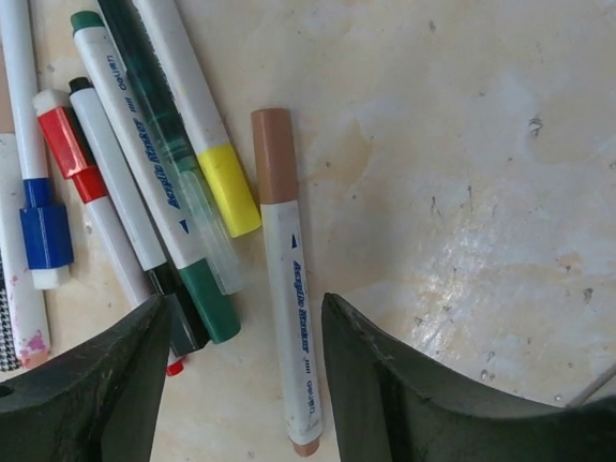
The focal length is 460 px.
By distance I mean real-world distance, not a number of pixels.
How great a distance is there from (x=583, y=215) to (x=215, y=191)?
117 millimetres

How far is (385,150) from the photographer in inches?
6.13

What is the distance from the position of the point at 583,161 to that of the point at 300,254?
0.092 m

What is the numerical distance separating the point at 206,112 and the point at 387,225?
0.071 meters

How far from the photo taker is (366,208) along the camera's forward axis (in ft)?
0.523

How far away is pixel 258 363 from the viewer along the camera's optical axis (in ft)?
0.565

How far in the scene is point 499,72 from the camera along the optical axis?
0.149 meters

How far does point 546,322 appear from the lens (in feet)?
0.525

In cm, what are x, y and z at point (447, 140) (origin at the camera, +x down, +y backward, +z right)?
(-2.9, -15.4, 4.4)

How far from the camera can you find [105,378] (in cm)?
8.1

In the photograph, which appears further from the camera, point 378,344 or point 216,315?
point 216,315

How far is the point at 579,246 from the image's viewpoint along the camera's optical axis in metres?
0.155

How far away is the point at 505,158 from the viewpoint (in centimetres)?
15.3

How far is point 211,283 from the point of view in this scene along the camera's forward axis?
0.161m

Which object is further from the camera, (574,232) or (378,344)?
(574,232)

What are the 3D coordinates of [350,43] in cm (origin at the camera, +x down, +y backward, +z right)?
(-6.0, -15.1, 1.3)

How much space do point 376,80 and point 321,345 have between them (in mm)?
93

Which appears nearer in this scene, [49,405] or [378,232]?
[49,405]

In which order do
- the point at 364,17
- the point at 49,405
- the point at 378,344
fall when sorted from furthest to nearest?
1. the point at 364,17
2. the point at 378,344
3. the point at 49,405

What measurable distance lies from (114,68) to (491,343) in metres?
0.158

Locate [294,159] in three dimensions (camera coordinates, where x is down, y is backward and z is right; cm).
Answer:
(-2.4, -15.6, -0.5)

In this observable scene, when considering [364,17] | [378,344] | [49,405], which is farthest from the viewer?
[364,17]

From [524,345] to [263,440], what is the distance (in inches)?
3.97
